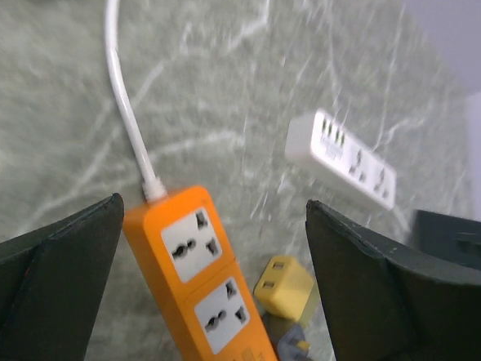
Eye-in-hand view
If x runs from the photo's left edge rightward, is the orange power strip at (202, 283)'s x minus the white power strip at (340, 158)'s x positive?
no

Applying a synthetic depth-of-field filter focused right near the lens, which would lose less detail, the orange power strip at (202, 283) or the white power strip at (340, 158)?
the orange power strip

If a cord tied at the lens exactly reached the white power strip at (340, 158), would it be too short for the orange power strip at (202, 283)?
no

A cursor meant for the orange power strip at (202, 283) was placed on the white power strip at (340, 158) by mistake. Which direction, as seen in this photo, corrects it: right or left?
left

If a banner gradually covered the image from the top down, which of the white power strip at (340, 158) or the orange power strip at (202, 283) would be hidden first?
the white power strip

